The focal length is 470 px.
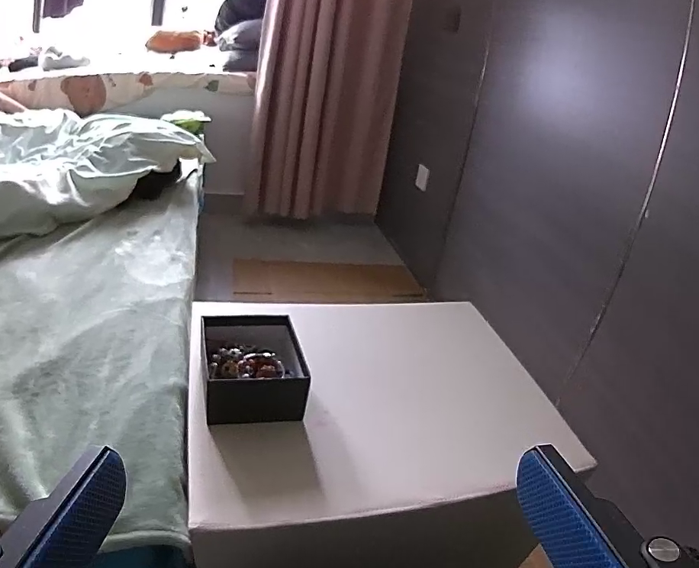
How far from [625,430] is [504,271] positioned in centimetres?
56.9

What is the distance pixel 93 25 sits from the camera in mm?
2187

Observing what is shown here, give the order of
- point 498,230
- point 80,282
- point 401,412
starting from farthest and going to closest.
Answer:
point 498,230, point 80,282, point 401,412

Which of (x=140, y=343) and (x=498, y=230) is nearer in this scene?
(x=140, y=343)

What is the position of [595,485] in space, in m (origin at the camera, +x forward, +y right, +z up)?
(0.832, 0.531, -0.415)

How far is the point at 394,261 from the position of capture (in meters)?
1.92

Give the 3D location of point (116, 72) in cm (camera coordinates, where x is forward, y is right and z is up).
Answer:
(164.2, -95.1, 89.8)

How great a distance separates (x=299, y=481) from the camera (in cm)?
40.0

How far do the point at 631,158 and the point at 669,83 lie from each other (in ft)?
0.59

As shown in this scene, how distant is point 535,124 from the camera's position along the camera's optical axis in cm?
109.4

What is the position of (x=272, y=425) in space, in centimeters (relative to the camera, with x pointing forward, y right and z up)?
(46.0, -7.7, -14.4)

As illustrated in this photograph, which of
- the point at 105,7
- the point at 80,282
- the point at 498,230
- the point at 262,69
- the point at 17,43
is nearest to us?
the point at 80,282

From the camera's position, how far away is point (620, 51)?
780 mm

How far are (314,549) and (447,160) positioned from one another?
139.6cm

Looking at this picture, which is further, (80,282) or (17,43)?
(17,43)

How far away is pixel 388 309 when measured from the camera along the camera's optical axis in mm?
703

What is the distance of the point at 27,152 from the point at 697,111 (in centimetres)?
157.6

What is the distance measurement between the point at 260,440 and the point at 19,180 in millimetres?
713

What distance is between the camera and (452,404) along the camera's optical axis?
1.753 feet

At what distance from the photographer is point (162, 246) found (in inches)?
30.70

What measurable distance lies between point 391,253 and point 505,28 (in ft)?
3.42

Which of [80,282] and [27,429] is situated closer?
[27,429]

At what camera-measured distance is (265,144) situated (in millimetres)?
1849
